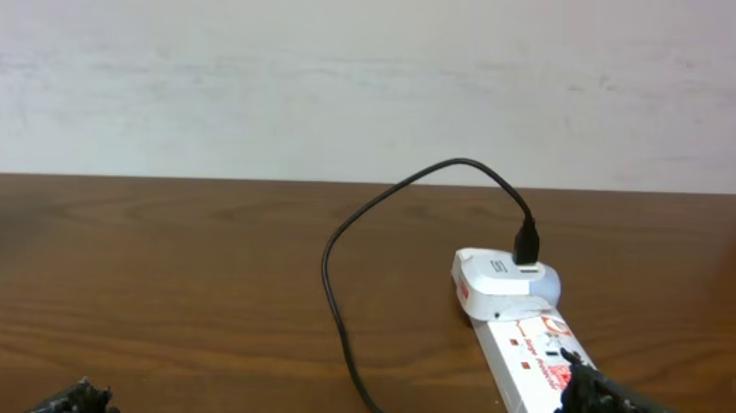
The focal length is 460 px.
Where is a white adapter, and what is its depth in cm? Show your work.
Location: (508, 292)
Opposite edges: (491, 368), (572, 334)
Apparent size = √((572 - 491)² + (368 - 334)²) = 88 px
Real size ≈ 6.1 cm
Distance = focal length × real size / apparent size = 460 × 6.1 / 88 = 31.9 cm
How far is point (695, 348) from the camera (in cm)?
34.5
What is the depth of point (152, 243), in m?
0.468
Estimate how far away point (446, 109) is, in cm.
55.1
